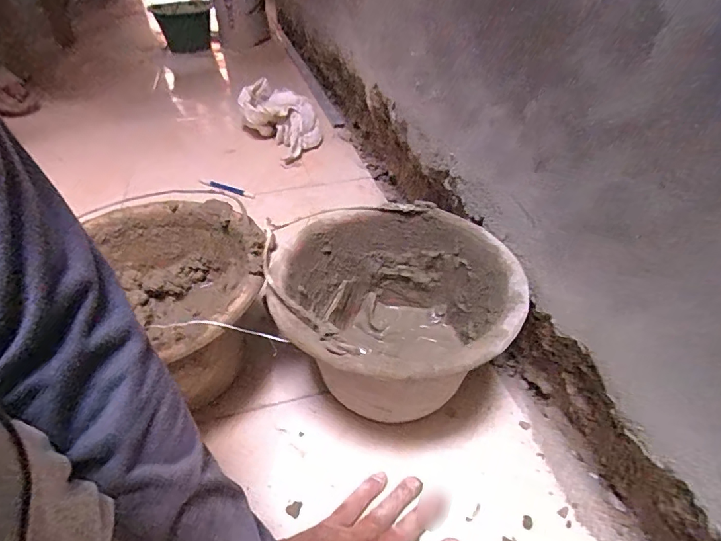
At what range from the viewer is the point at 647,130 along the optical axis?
0.290 m

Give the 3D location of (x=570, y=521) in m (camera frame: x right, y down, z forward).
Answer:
(0.194, 0.232, 0.413)

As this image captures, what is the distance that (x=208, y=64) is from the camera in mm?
2182

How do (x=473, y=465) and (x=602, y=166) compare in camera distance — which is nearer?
(x=602, y=166)

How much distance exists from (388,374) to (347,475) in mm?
158

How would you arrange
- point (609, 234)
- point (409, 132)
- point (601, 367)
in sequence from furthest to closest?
point (409, 132)
point (601, 367)
point (609, 234)

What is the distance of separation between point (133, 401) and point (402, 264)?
1.218ft

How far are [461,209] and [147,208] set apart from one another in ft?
1.274

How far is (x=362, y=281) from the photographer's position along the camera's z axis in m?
0.575

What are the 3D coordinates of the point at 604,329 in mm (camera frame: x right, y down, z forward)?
(199, 48, 364)

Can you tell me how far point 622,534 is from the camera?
400mm

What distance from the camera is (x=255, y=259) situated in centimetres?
44.4

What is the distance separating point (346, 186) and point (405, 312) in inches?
16.51

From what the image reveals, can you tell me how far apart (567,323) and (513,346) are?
0.514 feet

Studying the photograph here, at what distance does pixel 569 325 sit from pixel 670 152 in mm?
175

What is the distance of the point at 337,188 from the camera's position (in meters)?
0.927

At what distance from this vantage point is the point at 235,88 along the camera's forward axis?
221.6cm

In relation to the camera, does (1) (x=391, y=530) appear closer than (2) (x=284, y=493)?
Yes

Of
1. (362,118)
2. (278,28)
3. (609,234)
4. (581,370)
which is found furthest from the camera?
(278,28)

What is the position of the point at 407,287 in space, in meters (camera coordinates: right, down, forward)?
(0.060, 0.022, 0.579)

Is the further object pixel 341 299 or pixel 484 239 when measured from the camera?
pixel 341 299

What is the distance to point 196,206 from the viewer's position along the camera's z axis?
1.765ft

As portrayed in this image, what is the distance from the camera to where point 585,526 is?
0.409m
